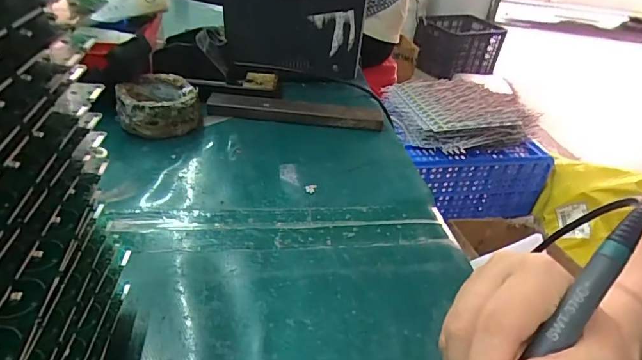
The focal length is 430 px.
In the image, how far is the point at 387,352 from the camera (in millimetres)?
276

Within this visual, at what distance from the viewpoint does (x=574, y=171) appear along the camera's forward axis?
1.177m

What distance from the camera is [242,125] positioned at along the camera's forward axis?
19.17 inches

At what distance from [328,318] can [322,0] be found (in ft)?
1.306

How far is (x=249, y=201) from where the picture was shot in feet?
1.255

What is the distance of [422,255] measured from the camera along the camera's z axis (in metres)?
0.349

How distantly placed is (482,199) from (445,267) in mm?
927

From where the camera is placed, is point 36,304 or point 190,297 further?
point 190,297

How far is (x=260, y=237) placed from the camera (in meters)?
0.347

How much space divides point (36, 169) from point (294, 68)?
0.403 metres

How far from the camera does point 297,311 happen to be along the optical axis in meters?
0.294

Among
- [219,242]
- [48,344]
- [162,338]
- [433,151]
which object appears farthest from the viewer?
[433,151]

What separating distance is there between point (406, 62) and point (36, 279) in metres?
2.284

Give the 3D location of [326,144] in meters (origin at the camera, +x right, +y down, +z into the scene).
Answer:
(0.006, -0.040, 0.476)

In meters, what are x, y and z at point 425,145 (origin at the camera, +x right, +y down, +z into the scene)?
(0.272, -0.089, 1.118)

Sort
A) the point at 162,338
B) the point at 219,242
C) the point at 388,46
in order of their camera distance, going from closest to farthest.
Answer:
the point at 162,338 < the point at 219,242 < the point at 388,46

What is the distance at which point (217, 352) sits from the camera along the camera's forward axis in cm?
26.4

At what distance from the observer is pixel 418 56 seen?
239.0 centimetres

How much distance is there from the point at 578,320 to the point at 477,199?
41.60 inches

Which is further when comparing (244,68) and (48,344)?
(244,68)

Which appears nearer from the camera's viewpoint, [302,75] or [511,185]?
[302,75]

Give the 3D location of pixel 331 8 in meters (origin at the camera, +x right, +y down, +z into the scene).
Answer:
(0.014, -0.217, 0.546)

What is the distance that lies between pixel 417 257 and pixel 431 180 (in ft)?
2.636
